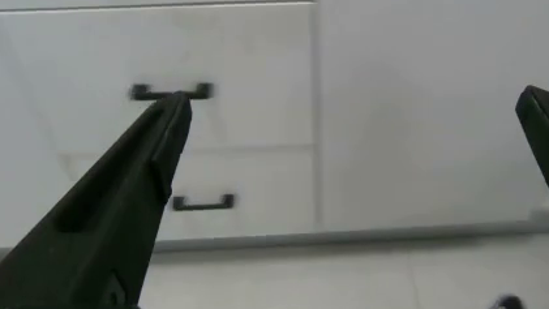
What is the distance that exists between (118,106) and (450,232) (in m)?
0.66

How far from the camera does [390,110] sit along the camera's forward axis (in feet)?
1.95

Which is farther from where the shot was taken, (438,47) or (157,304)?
(157,304)

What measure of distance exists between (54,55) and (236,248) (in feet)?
1.62

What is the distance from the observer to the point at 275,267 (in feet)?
2.82

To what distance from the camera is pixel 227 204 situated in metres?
0.72

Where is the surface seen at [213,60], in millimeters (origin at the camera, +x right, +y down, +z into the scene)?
(-78, -120, 555)

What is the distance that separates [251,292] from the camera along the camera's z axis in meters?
0.83

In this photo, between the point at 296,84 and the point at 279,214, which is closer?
the point at 296,84

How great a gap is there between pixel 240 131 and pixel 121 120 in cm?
16.5

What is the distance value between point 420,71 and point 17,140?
58.4cm

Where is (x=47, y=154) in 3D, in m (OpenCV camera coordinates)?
(-0.336, -0.002, 0.685)

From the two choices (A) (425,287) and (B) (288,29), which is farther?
(A) (425,287)

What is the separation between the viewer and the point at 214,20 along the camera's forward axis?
0.52 meters

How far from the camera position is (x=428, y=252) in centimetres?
84.7

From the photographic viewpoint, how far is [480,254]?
83.1 cm

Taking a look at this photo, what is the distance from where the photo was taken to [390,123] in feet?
2.00

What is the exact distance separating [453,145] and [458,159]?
35 mm

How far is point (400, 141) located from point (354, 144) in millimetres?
72

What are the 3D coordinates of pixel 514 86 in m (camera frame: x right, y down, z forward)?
(0.334, -0.094, 0.560)

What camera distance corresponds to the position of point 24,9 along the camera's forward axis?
20.95 inches
